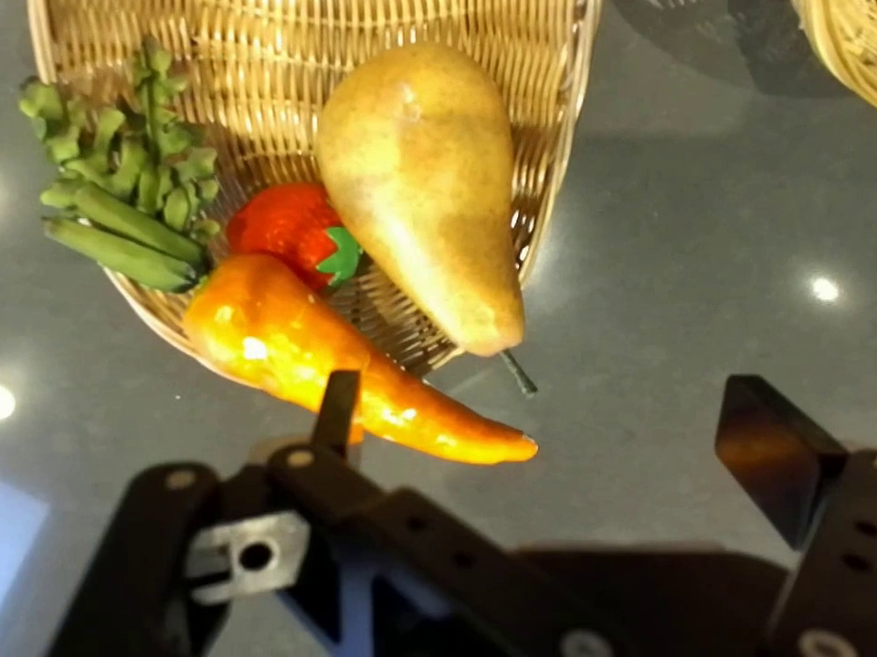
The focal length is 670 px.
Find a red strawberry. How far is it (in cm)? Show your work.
Location: (283, 224)
Edge pixels: (246, 204), (363, 259)
Apparent span = √((363 - 246)² + (259 - 204)²) = 129 px
Real span ≈ 4.6 cm
Distance = focal length · real span / apparent span = 670 · 4.6 / 129 = 23.9 cm
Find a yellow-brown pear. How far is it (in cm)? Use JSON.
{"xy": [410, 155], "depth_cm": 19.4}
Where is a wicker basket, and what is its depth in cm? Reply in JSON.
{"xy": [565, 136], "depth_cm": 21.3}
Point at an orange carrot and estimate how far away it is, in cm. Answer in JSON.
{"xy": [274, 338], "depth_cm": 20.7}
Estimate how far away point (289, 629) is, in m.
0.42
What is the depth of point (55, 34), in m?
0.19
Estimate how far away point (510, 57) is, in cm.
22.9
